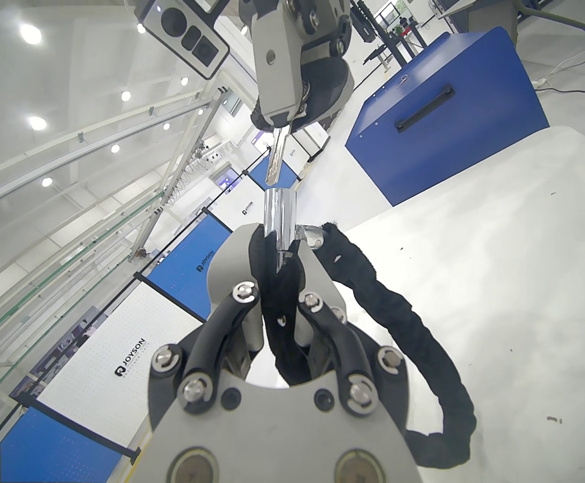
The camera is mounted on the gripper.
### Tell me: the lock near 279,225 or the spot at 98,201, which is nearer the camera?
the lock near 279,225

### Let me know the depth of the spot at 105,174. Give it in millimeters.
about 4649 mm

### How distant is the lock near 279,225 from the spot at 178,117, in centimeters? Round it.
about 641 cm

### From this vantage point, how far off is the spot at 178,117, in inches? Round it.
about 204 in

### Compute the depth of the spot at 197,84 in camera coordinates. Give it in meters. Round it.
about 5.09 m

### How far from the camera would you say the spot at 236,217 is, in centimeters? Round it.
about 393 cm

